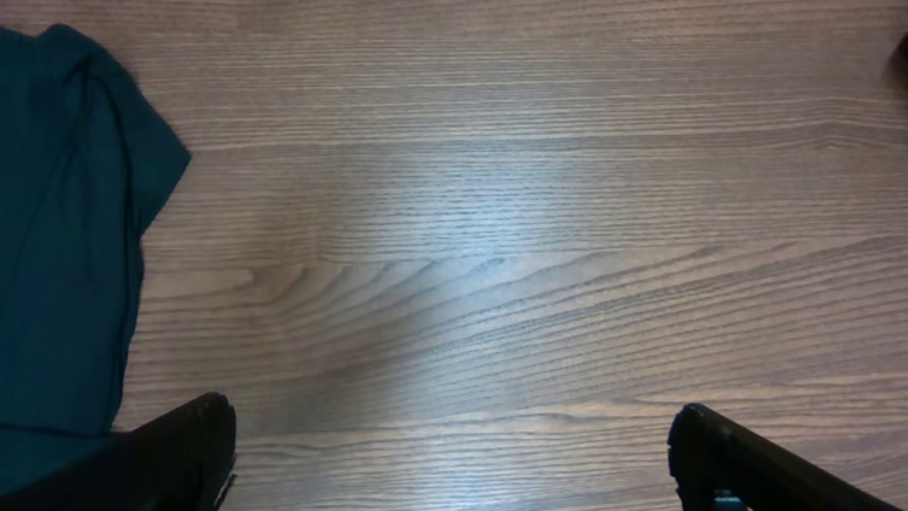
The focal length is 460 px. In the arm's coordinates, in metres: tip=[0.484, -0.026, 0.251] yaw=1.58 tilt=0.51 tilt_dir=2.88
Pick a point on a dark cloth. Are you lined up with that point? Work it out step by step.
Dark cloth: pixel (92, 154)
Going straight down, the gripper lands at: (404, 310)
Gap right in the image ≈ -0.205 m
Gap up in the image ≈ 0.104 m
Image right, in the arm's axes = (cos(yaw), sin(yaw)) = (cos(1.58), sin(1.58)) = (-0.009, 1.000)
Image up, in the arm's axes = (-sin(yaw), cos(yaw)) = (-1.000, -0.009)
Move = gap right × image right + gap up × image up = -0.205 × (-0.009, 1.000) + 0.104 × (-1.000, -0.009) = (-0.102, -0.206) m
Target = tip + move = (0.484, -0.026) + (-0.102, -0.206) = (0.382, -0.232) m
Distance to move = √((-0.102)² + (-0.206)²) = 0.230 m
Lined up (within 0.02 m)? 0.230 ≥ 0.02, so no
